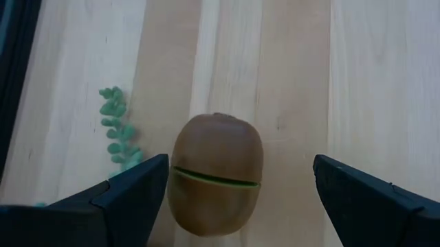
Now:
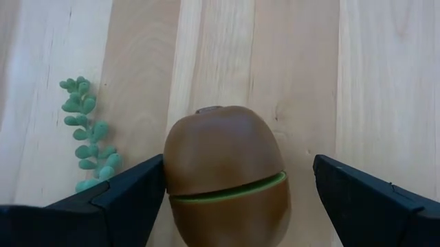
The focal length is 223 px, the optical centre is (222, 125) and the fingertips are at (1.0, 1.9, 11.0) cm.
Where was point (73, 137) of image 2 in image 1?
[107, 136]
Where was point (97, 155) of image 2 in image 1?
[125, 151]
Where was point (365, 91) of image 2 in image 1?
[351, 106]
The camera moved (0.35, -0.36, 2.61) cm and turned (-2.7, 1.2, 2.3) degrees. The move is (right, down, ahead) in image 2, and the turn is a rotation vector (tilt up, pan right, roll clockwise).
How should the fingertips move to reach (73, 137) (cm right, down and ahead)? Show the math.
In image 1: (107, 136)
Lens distortion: small
Corrected for the turn = (107, 136) rotated by (2.7, -1.2, -2.3) degrees = (102, 130)
Disparity in x = 102 − 73 = 29 px
Pixels from centre = 102 − 222 = -120 px
Depth = (focal length × move right − pixels from centre × move ahead) / disparity = (223 × 0.35 − (-120) × 2.61) / 29 = (78.05 − (-313.2)) / 29 = 391.25 / 29 = 13.5 cm
Right of the camera = (x − centre x) × depth / focal length = (73 − 222) × 13.5 / 223 = -9.0 cm
Down from the camera = (y − centre y) × depth / focal length = (137 − 125) × 13.5 / 223 = 0.7 cm
Offset = (right, down, depth) − fingertips = (-9.0, 0.7, 13.5) − (1.0, 1.9, 11.0) = (-10.0, -1.2, 2.5) cm
Between the fingers? no
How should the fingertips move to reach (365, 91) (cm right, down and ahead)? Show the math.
In image 1: (351, 106)
Lens distortion: small
Corrected for the turn = (351, 106) rotated by (2.7, -1.2, -2.3) degrees = (344, 91)
Disparity in x = 344 − 365 = -21 px
Pixels from centre = 344 − 222 = 122 px
Depth = (focal length × move right − pixels from centre × move ahead) / disparity = (223 × 0.35 − 122 × 2.61) / (-21) = (78.05 − 318.42) / (-21) = -240.37 / (-21) = 11.4 cm
Right of the camera = (x − centre x) × depth / focal length = (365 − 222) × 11.4 / 223 = 7.3 cm
Down from the camera = (y − centre y) × depth / focal length = (91 − 125) × 11.4 / 223 = -1.7 cm
Offset = (right, down, depth) − fingertips = (7.3, -1.7, 11.4) − (1.0, 1.9, 11.0) = (6.3, -3.6, 0.4) cm
Between the fingers? no
